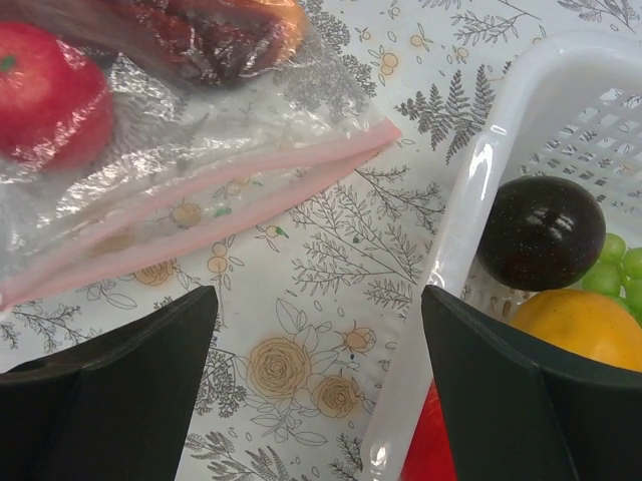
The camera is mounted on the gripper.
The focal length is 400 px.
The basket located at (565, 119) lies at roughly 19.7 centimeters from the camera.
In the photo, the red apple located at (56, 102) is found to the left of the gripper.
With respect to the fingers, the basket located at (565, 119) is located on the right.
